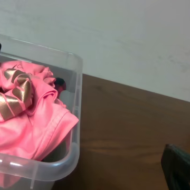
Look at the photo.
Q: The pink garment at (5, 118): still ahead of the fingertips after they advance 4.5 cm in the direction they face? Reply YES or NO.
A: YES
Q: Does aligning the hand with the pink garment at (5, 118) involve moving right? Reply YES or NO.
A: NO
